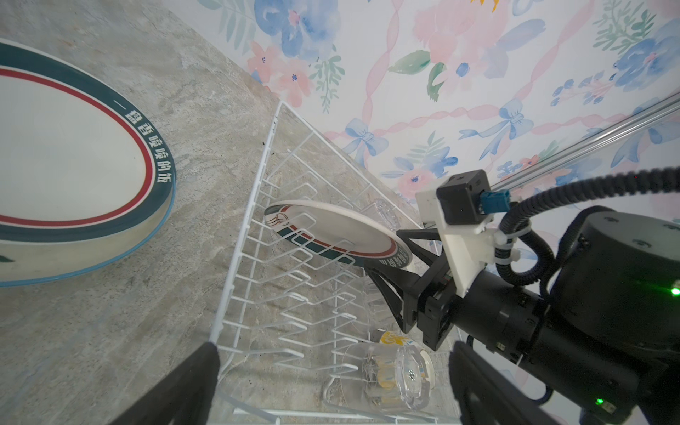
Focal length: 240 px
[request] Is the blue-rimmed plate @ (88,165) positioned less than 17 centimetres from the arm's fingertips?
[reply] No
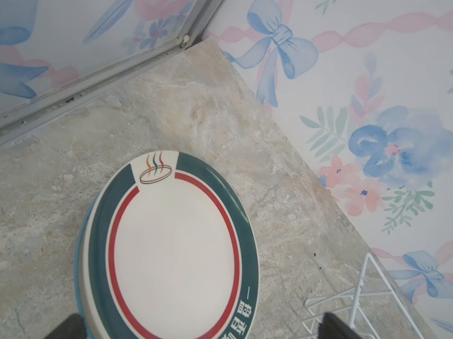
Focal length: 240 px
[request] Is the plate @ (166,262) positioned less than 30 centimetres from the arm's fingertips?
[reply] Yes
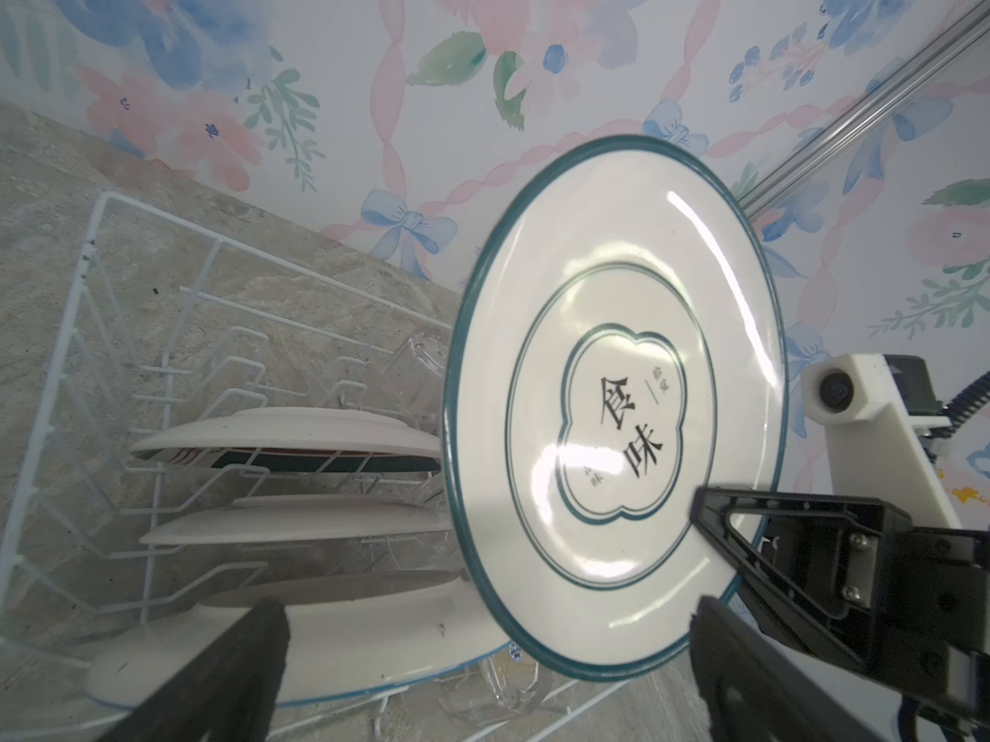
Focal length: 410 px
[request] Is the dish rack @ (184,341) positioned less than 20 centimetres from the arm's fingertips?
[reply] No
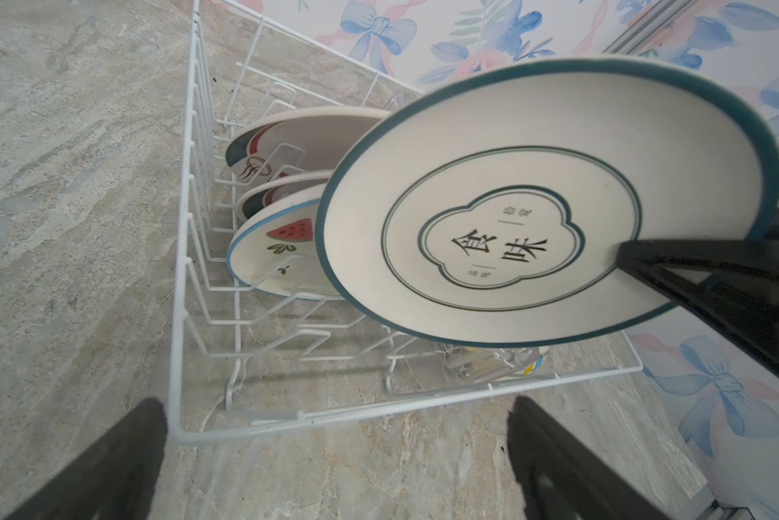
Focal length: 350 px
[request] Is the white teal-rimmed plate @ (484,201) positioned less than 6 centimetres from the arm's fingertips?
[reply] No
